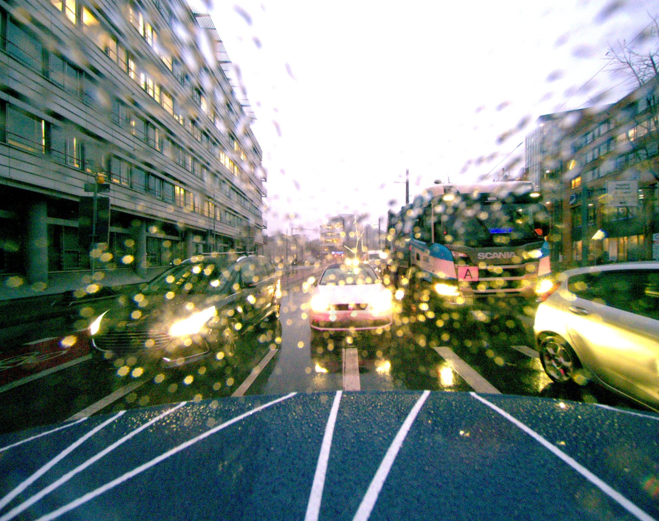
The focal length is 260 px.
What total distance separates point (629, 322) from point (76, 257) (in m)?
19.5

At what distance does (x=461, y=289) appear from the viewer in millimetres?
4910

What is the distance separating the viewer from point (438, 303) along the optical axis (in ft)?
16.6

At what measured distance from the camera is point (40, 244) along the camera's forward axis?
11.2 m

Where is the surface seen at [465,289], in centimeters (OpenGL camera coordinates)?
(265, -55, -491)

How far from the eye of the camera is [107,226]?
10.9 meters

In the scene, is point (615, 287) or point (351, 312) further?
point (351, 312)

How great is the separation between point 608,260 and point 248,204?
173 ft

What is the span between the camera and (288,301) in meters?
10.7

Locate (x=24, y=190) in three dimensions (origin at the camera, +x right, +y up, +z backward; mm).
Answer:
(-11511, 2655, -10331)

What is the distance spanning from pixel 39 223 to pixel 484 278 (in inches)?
640

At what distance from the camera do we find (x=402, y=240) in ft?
30.0

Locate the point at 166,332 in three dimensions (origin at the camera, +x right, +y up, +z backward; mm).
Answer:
(-2084, -927, -3419)

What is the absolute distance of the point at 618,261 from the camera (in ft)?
109

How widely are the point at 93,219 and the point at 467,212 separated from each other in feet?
45.1

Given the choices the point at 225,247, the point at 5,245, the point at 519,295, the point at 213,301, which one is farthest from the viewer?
the point at 225,247

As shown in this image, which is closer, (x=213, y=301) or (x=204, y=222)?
(x=213, y=301)

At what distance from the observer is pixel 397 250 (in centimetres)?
1006

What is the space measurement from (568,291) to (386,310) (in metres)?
2.92

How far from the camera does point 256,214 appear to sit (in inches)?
1741

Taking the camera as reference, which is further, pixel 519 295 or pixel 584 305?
pixel 519 295

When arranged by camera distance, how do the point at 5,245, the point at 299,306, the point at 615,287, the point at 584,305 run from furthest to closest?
the point at 5,245
the point at 299,306
the point at 584,305
the point at 615,287

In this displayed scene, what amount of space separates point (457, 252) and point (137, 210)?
18.0 meters
